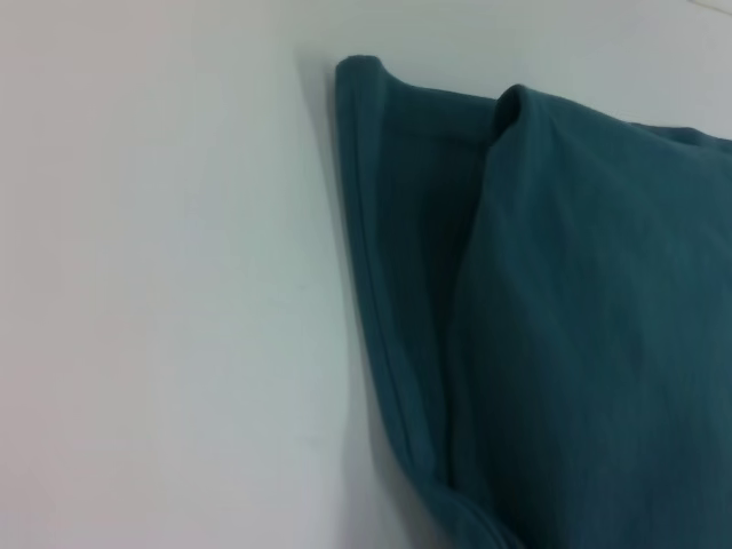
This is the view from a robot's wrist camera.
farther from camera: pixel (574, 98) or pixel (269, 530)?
Pixel (574, 98).

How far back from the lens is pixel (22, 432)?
Roughly 17.3 cm.

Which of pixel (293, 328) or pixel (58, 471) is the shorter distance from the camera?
Pixel (58, 471).

